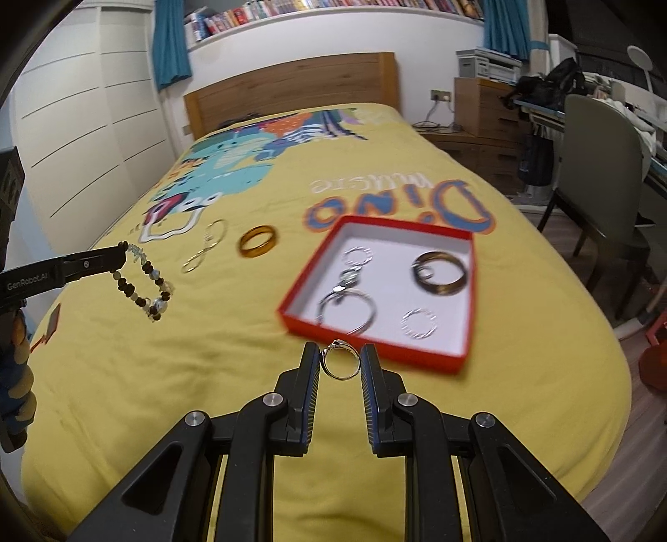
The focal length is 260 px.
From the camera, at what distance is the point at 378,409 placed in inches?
2.81

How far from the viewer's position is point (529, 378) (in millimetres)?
203

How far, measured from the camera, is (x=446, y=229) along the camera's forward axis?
13.50 inches

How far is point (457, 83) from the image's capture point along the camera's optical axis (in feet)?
4.241

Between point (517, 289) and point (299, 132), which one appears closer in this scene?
point (517, 289)

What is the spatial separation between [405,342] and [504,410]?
131mm

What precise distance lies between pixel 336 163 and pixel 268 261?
18.10 inches

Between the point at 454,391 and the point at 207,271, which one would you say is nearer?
the point at 454,391

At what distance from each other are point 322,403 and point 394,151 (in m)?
0.805

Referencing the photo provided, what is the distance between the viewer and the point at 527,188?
1.412m

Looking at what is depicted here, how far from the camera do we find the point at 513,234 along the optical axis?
37.7 cm

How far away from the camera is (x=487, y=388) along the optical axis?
0.208m

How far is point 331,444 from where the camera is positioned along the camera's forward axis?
191mm

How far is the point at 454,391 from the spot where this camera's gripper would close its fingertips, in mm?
152

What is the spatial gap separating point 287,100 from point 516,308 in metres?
1.846

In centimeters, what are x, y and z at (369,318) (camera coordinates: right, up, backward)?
(3.5, -3.9, -29.7)

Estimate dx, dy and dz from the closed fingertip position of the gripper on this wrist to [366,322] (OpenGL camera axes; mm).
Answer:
(30, -6, -164)

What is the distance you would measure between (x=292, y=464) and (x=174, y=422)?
0.481 ft

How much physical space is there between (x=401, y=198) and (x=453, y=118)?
1707mm

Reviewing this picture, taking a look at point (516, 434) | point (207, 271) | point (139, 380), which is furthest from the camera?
point (207, 271)

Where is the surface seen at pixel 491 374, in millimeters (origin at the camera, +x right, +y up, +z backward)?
(154, -90, -218)

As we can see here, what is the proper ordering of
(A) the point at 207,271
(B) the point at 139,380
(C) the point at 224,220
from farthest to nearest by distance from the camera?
(C) the point at 224,220 → (A) the point at 207,271 → (B) the point at 139,380

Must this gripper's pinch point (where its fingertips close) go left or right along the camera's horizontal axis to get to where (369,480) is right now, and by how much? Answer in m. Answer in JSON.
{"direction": "right", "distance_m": 0.023}

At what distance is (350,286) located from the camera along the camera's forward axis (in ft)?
1.100

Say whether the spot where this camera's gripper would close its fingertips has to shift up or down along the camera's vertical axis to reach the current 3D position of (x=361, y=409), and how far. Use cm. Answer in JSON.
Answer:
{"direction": "down", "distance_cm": 7.6}

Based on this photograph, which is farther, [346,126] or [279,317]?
[346,126]

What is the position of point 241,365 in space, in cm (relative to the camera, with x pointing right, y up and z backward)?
(-11.1, -9.1, -26.6)
